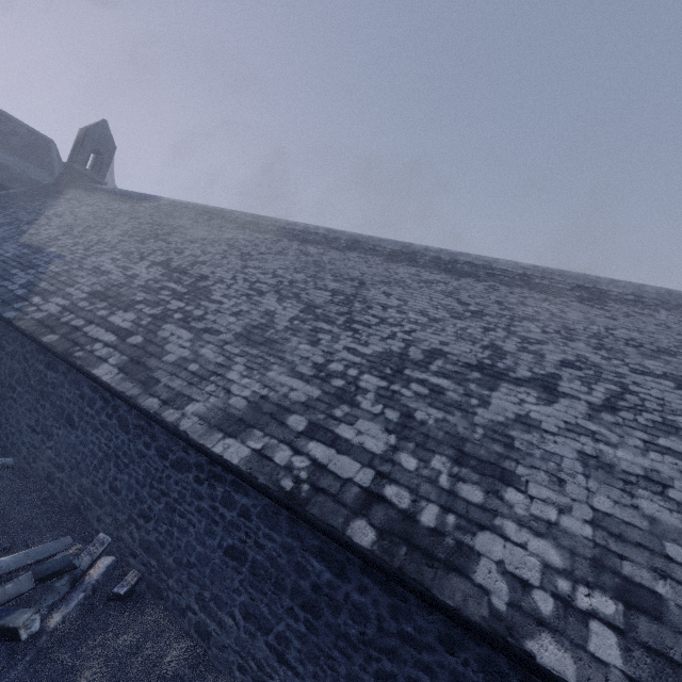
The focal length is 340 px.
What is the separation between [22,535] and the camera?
17.9 feet

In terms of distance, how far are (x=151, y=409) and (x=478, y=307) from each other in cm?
735

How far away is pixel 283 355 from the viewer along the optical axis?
693 cm

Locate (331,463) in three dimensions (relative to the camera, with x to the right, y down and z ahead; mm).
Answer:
(-129, 1737, 4855)

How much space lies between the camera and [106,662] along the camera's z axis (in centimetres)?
423

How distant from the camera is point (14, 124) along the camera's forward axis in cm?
2212

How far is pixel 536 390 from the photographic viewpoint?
5902 millimetres

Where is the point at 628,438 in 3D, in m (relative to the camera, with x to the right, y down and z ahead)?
(4.22, 1.43, 5.02)

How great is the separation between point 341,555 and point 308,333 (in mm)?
4475

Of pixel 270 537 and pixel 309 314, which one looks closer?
pixel 270 537

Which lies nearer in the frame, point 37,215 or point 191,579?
point 191,579

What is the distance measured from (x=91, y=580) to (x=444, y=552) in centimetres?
507

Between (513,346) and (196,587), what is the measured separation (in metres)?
6.93

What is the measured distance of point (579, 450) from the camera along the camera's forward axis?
4.88 metres

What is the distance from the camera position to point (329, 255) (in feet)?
37.7

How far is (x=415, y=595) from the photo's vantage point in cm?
365

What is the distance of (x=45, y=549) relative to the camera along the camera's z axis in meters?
5.31

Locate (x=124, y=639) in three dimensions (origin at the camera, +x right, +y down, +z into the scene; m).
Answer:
(-2.88, 3.97, 4.53)

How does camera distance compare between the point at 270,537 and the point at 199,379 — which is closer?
the point at 270,537

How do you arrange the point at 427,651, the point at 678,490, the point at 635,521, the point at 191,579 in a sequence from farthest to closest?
the point at 191,579, the point at 678,490, the point at 635,521, the point at 427,651

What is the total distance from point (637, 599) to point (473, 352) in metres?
4.17

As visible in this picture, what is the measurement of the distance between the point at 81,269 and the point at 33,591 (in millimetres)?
8990

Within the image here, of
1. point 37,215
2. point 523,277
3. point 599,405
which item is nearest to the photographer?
point 599,405
